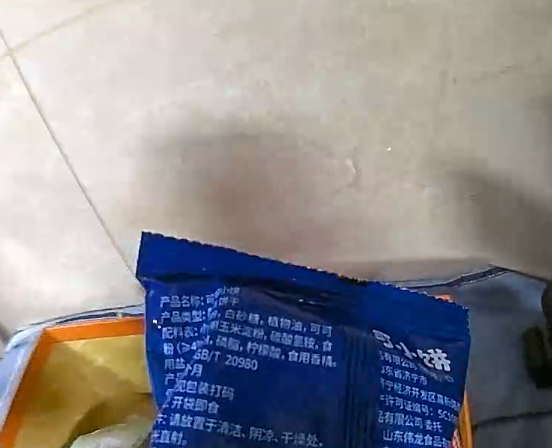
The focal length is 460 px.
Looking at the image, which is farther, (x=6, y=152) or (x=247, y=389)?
(x=6, y=152)

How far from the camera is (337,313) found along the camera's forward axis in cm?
9.0

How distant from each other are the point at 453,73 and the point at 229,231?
210mm

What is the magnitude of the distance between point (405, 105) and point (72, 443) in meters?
0.359

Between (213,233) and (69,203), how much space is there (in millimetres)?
138

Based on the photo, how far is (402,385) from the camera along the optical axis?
8.6 centimetres

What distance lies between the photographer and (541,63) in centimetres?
24.8

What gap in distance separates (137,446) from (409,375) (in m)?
0.298

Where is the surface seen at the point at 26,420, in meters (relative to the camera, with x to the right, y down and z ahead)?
(-0.199, 0.142, 0.299)

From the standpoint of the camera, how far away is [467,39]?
9.97 inches

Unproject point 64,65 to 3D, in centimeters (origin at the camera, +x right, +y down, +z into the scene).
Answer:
(-15.7, -12.7, 30.9)

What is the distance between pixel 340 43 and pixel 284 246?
16.9 cm

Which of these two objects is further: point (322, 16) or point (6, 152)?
point (6, 152)

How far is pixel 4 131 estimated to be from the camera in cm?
35.1

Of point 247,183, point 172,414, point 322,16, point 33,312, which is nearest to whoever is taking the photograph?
point 172,414

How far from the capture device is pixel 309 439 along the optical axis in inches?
2.96

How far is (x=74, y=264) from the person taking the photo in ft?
1.420

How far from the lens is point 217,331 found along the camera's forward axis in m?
0.083

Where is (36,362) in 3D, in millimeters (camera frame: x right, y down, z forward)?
(-198, 103, 329)

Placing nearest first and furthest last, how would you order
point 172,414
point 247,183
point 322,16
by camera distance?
point 172,414, point 322,16, point 247,183

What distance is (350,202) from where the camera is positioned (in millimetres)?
340

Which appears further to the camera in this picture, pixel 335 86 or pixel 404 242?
pixel 404 242

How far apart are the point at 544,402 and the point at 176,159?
0.342 meters
